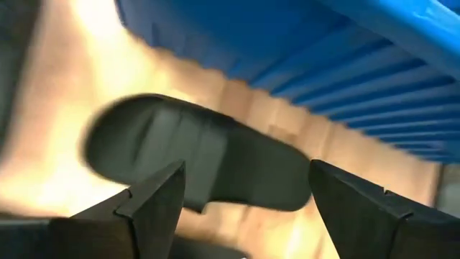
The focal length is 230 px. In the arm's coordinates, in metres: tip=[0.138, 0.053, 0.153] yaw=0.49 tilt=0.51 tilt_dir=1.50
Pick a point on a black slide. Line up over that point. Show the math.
Black slide: at (201, 162)
Going straight down, the gripper lands at: (208, 161)
Error right in the image ~ -0.007 m
Error up in the image ~ -0.001 m
Image right, in the arm's axes = (cos(yaw), sin(yaw)) = (cos(0.49), sin(0.49)) = (0.882, 0.471)
Image up, in the arm's axes = (-sin(yaw), cos(yaw)) = (-0.471, 0.882)
Move = error right * image right + error up * image up = -0.007 * (0.882, 0.471) + (-0.001) * (-0.471, 0.882) = (-0.006, -0.004) m
Target = tip + move = (0.138, 0.053) + (-0.006, -0.004) = (0.132, 0.049) m
Length of the move = sqrt((-0.006)**2 + (-0.004)**2) = 0.007 m
Already lined up (within 0.02 m)? 0.007 < 0.02, so yes
